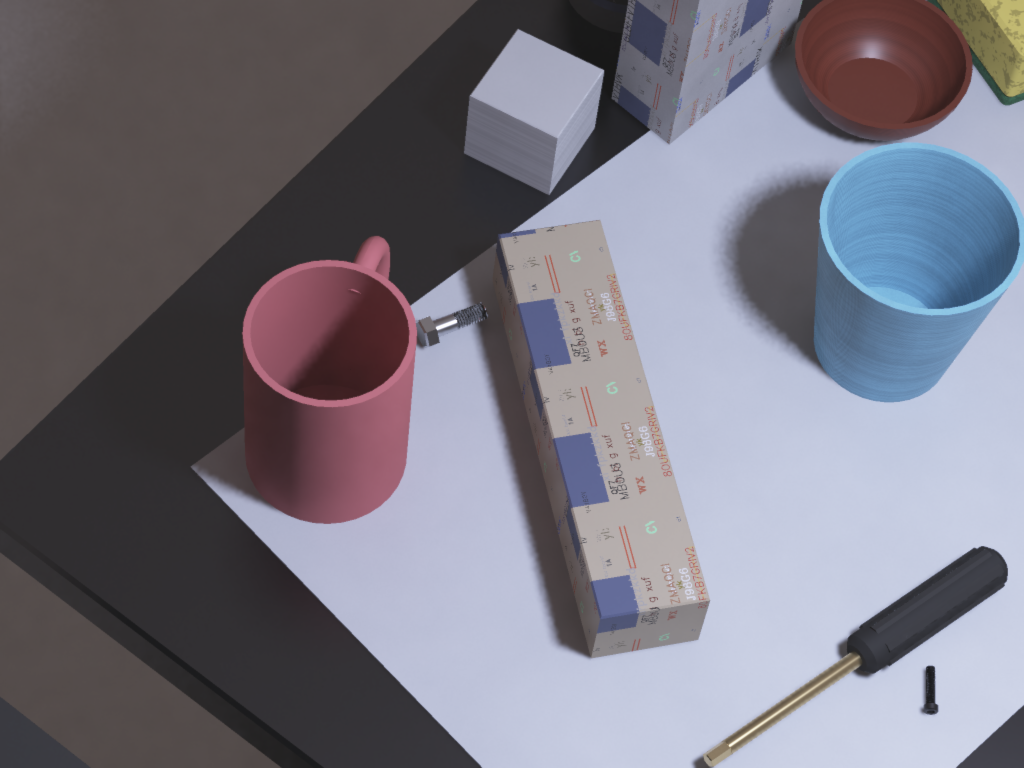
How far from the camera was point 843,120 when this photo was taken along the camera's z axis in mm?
1237

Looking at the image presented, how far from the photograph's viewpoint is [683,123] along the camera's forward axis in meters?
1.252

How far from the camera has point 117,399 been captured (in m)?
1.166

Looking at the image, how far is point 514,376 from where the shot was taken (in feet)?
3.890

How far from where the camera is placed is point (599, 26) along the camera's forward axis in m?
1.291

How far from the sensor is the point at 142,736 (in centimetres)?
192.4

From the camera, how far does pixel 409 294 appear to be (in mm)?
1205

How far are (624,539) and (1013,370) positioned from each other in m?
0.216

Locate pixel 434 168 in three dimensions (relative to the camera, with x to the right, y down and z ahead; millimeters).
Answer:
(-36, -99, 1242)

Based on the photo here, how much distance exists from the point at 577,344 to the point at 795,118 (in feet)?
0.630

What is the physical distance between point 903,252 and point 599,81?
6.18 inches

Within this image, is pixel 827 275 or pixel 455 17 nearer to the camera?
pixel 827 275

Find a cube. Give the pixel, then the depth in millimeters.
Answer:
(533,111), 1207 millimeters

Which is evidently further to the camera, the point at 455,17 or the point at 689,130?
the point at 455,17

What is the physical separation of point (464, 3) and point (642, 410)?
1205 mm

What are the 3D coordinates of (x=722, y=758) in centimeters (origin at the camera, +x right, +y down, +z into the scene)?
(8.4, 15.0, 108.7)

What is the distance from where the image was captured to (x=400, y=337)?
110.5 cm
